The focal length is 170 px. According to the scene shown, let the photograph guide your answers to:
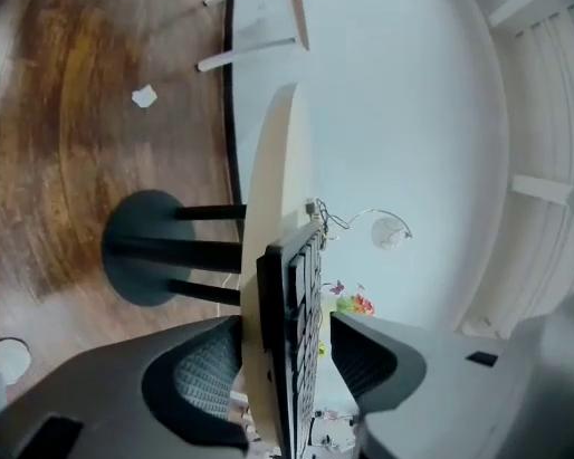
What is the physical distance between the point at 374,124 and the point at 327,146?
0.408 meters

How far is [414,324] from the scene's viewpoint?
5.079ft

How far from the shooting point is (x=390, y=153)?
43.62 inches

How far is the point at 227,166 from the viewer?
1.474 meters

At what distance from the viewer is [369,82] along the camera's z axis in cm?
95.8

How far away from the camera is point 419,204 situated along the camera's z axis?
1.166 metres

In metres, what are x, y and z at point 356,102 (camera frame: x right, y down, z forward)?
(0.530, -0.973, 1.042)

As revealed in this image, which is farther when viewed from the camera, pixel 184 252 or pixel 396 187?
pixel 396 187

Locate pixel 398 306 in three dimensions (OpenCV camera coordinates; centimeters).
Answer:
(118.9, 83.3, 151.7)

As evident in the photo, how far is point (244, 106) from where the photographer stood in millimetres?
1314

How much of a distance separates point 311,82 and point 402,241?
1.337 meters

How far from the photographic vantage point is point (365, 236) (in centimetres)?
136.2

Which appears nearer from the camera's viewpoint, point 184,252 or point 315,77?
point 184,252

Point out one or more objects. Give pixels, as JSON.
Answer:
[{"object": "keyboard", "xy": [299, 325]}]

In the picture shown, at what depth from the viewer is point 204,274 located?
110.4 centimetres

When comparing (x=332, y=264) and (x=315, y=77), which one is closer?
(x=315, y=77)

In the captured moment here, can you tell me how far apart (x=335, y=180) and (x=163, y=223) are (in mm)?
1202

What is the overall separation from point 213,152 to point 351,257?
1.502 m
